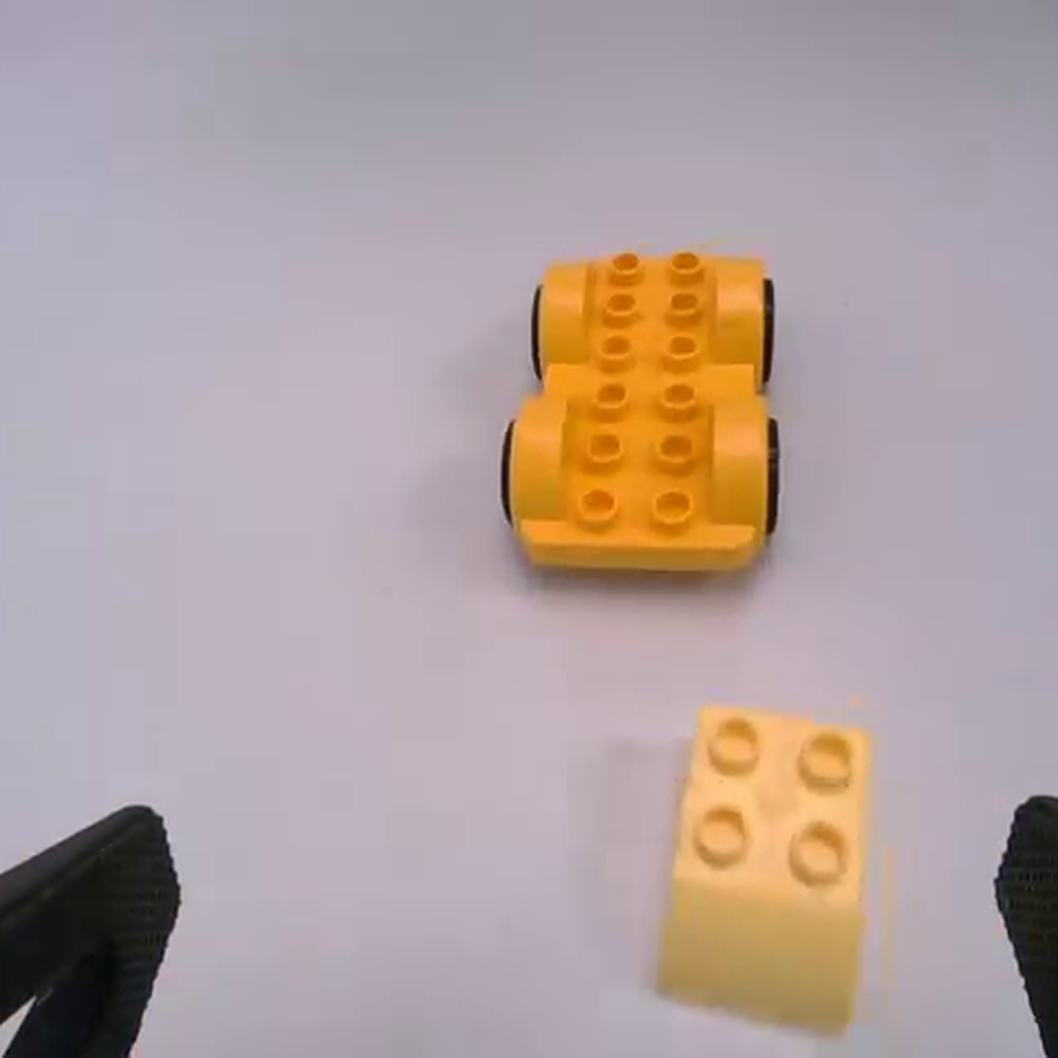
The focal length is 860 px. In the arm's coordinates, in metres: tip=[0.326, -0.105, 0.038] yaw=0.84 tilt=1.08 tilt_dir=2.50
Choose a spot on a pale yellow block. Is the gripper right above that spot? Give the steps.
Pale yellow block: at (768, 884)
Where the gripper would land: (653, 953)
Gap right in the image ≈ 0.020 m
Gap up in the image ≈ 0.007 m
Image right, in the arm's axes = (cos(yaw), sin(yaw)) = (cos(0.84), sin(0.84)) = (0.667, 0.745)
Image up, in the arm's axes = (-sin(yaw), cos(yaw)) = (-0.745, 0.667)
Move = gap right * image right + gap up * image up = 0.020 * (0.667, 0.745) + 0.007 * (-0.745, 0.667) = (0.008, 0.020) m
New position = tip + move = (0.326, -0.105) + (0.008, 0.020) = (0.334, -0.085) m
Distance to move = sqrt(0.008^2 + 0.020^2) = 0.022 m
Lined up (within 0.02 m)? 0.022 >= 0.02, so no
